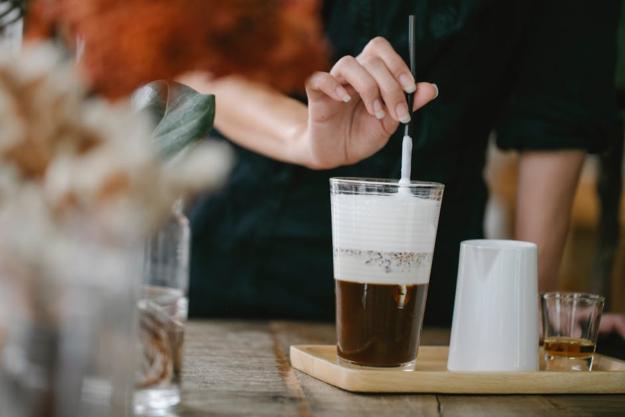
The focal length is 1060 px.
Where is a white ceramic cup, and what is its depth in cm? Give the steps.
Location: (496, 307)
Endpoints: (491, 370), (500, 241)
Apparent span = sqrt((500 - 491)^2 + (370 - 241)^2) = 129 px
Actual span ≈ 9.8 cm
Distance from the camera = focal length * actual span / apparent span = 1060 * 9.8 / 129 = 80.5 cm
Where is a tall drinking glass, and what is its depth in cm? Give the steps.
Location: (382, 267)
Endpoints: (376, 366), (386, 180)
Apparent span = sqrt((386 - 376)^2 + (366 - 180)^2) = 186 px
Actual span ≈ 13.9 cm
Distance from the camera = focal length * actual span / apparent span = 1060 * 13.9 / 186 = 79.2 cm
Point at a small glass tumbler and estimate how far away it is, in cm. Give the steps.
Location: (570, 329)
Endpoints: (566, 370), (574, 292)
Apparent span = sqrt((574 - 566)^2 + (370 - 292)^2) = 78 px
Actual span ≈ 6.2 cm
Distance from the camera = focal length * actual span / apparent span = 1060 * 6.2 / 78 = 84.3 cm
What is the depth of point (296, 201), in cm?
121.3
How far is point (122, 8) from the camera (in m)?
0.541
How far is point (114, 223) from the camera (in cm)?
54.8
